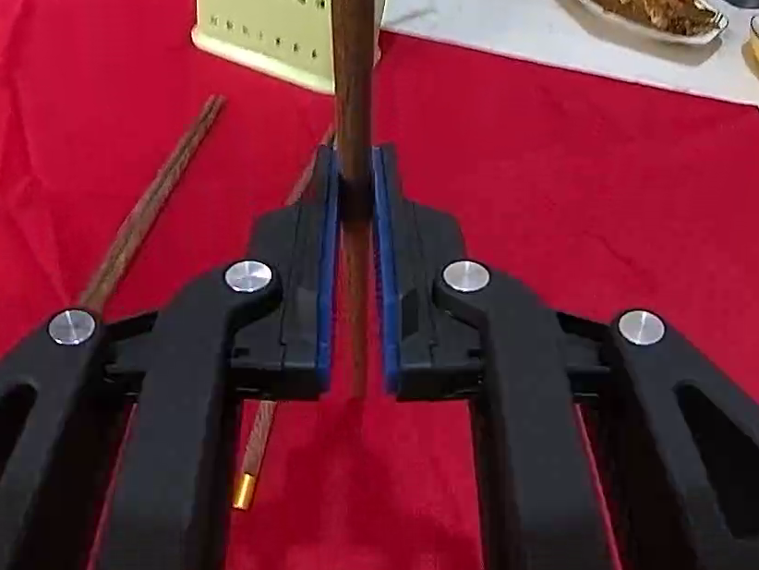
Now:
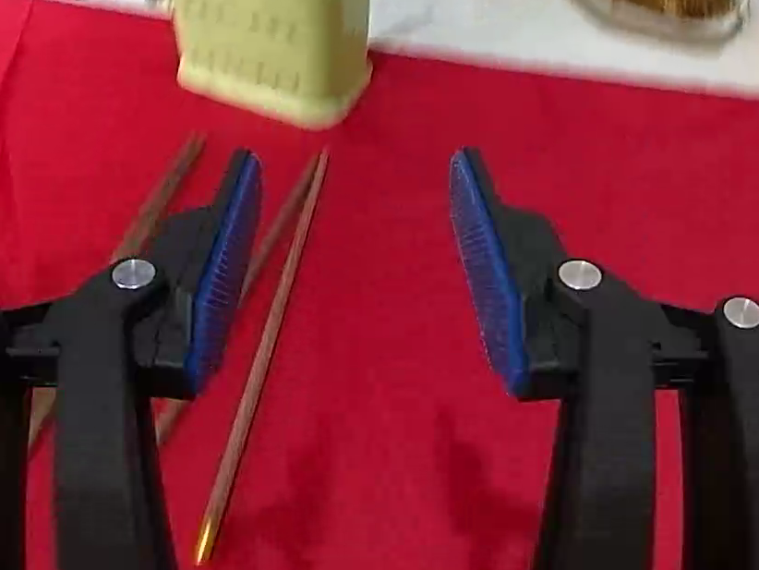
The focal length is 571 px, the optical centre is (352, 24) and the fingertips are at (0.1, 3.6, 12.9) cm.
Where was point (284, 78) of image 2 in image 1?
[303, 48]
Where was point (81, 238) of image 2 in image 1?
[100, 191]
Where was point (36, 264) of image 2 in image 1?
[53, 215]
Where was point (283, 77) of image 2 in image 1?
[302, 47]
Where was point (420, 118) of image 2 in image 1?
[429, 98]
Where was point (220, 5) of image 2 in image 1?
out of view
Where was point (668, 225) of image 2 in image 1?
[657, 214]
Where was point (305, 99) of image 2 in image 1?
[322, 69]
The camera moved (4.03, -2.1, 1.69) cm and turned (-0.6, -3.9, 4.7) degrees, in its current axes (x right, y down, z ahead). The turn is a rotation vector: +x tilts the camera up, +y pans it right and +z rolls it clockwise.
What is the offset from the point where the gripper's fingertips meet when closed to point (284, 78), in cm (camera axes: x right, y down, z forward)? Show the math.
Same point in image 1: (303, 48)
Lens distortion: small
With the camera's turn undone = (303, 48) rotated by (0.6, 3.9, -4.7) degrees = (344, 44)
Disparity in x = 344 - 284 = 60 px
Pixels from centre = 344 - 352 = -8 px
Depth = (focal length * move right - pixels from centre * move ahead) / disparity = (571 * 4.03 - (-8) * 1.69) / 60 = (2301.13 - (-13.52)) / 60 = 2314.65 / 60 = 38.6 cm
Right of the camera = (x - centre x) * depth / focal length = (284 - 352) * 38.6 / 571 = -4.6 cm
Down from the camera = (y - centre y) * depth / focal length = (78 - 24) * 38.6 / 571 = 3.7 cm
From the fingertips = (right, down, depth) - fingertips = (-4.6, 3.7, 38.6) - (0.1, 3.6, 12.9) = (-4.7, 0.1, 25.7) cm
If I closed now, would that point be between the fingertips? no
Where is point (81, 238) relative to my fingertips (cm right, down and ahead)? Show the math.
Same point in image 1: (100, 191)
Lens distortion: too large to triangulate
Depth: about 28.5 cm
Right of the camera: about -15.6 cm
Down from the camera: about 12.3 cm
From the fingertips = (right, down, depth) - fingertips = (-15.6, 12.3, 28.5) - (0.1, 3.6, 12.9) = (-15.7, 8.7, 15.6) cm
If I closed now, would that point be between the fingertips? no
